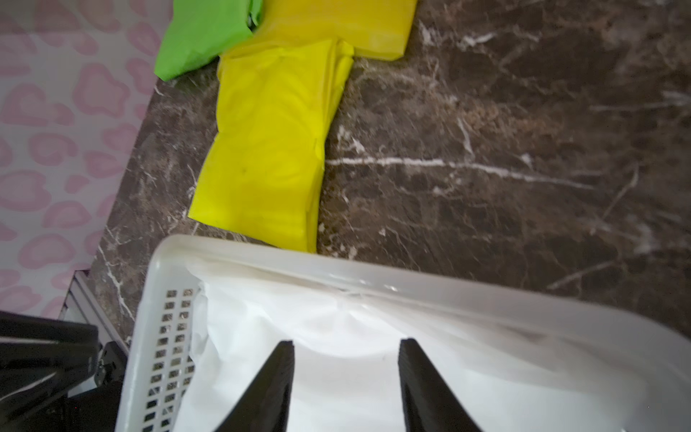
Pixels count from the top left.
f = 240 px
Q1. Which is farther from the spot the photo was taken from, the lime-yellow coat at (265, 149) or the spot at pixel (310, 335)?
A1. the lime-yellow coat at (265, 149)

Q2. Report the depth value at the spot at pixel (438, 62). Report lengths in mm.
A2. I'd estimate 241 mm.

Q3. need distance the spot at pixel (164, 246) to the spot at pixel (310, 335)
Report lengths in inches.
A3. Approximately 5.9 in.

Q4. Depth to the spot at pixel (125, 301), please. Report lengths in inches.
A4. Roughly 16.8 in from the viewpoint.

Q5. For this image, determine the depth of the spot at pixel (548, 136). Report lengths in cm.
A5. Its depth is about 19.4 cm.

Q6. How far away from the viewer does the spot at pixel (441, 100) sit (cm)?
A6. Roughly 23.5 cm from the viewpoint.

